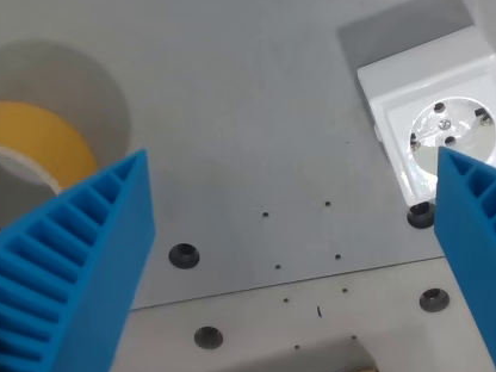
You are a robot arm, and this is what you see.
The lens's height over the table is 0.356 m.
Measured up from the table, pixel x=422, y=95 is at 0.049 m.
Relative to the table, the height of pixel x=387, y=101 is 0.048 m.
